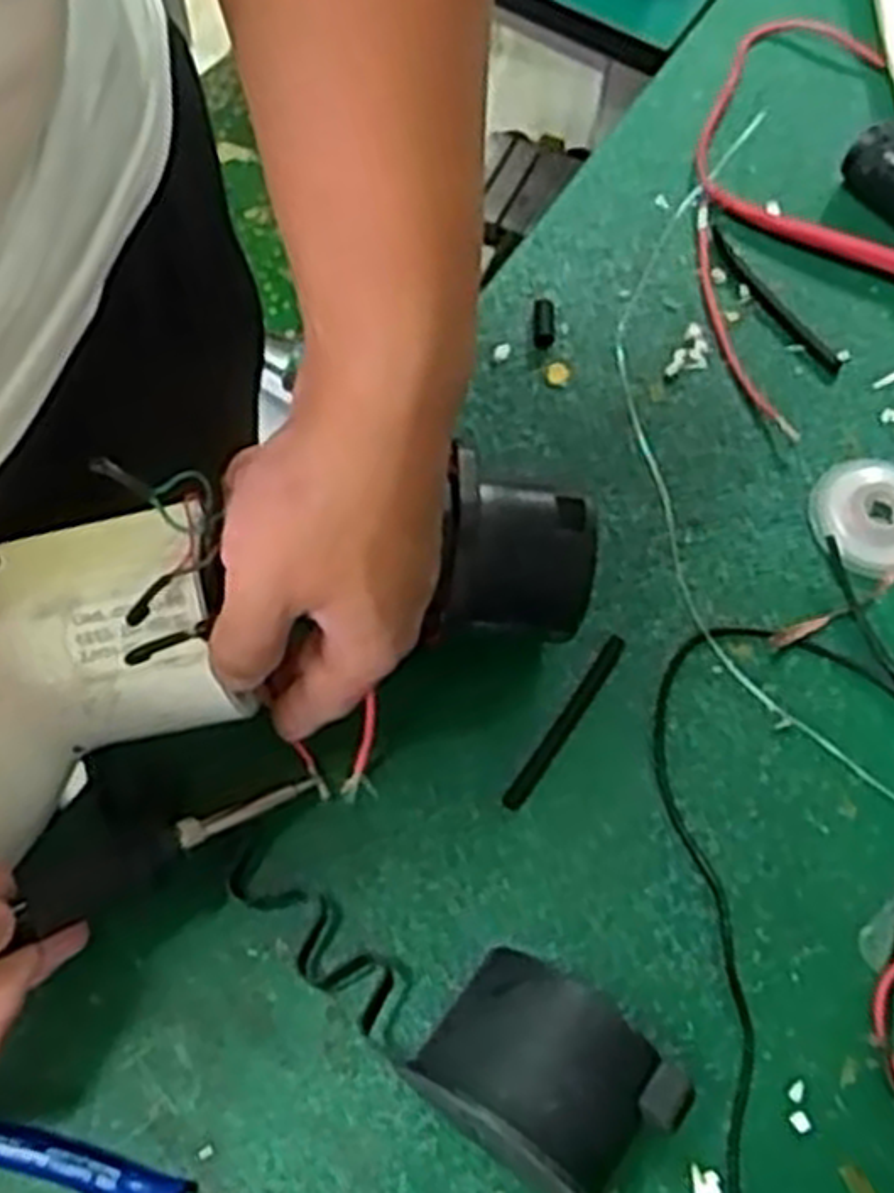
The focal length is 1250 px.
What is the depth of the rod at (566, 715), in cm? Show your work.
Edge pixels: (621, 637), (507, 809)
Physical size ≈ 7.9 cm
Apparent size = √((621 - 507)² + (809 - 637)²) = 206 px
Depth = focal length · physical size / apparent size = 1250 · 7.9 / 206 = 47.9 cm
